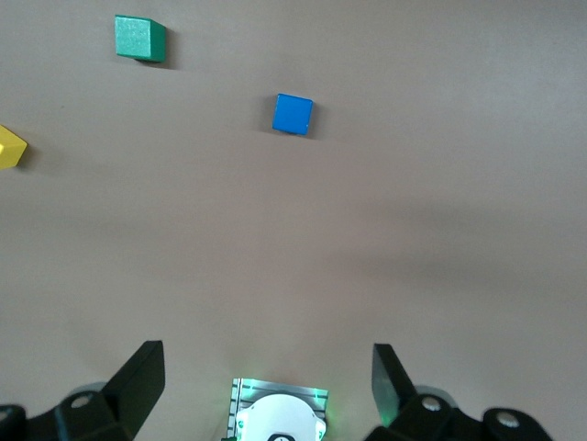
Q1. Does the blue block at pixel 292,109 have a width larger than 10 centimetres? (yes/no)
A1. No.

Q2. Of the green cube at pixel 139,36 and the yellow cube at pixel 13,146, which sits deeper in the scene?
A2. Of the green cube at pixel 139,36 and the yellow cube at pixel 13,146, the camera is farther from the yellow cube.

